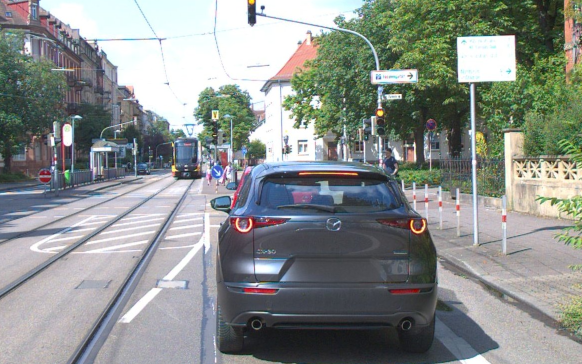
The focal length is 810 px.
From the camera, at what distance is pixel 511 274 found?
1145 cm

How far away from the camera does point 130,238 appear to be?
16232 millimetres

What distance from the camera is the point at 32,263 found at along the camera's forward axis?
1252 centimetres

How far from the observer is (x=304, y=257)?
6.02m

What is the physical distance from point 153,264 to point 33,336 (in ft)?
16.2

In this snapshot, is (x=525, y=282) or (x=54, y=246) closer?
(x=525, y=282)

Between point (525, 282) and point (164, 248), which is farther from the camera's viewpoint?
point (164, 248)

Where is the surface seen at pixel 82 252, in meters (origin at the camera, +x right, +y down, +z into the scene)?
(-3.57, 1.16, 13.82)

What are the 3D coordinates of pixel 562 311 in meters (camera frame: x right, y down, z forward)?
(2.82, 1.28, 8.43)

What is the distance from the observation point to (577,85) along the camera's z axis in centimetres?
2211

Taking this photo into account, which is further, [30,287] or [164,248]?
[164,248]

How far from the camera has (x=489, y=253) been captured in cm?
1299

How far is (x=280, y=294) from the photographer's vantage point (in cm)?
601

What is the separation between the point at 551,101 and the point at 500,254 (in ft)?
30.8

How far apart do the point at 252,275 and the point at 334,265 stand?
24.9 inches

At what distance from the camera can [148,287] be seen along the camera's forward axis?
10.0 meters

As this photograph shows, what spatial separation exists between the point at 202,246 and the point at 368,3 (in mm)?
32146

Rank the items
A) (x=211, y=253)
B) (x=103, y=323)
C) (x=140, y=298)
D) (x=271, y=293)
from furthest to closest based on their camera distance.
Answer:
(x=211, y=253), (x=140, y=298), (x=103, y=323), (x=271, y=293)

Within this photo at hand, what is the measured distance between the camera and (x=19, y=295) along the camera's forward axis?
31.2 feet

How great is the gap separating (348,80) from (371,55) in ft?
9.22

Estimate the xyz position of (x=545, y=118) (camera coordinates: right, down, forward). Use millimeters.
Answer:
(6587, -1559, 20897)

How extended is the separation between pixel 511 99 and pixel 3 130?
51.8 m

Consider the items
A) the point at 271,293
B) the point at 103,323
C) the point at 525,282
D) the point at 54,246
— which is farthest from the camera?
the point at 54,246
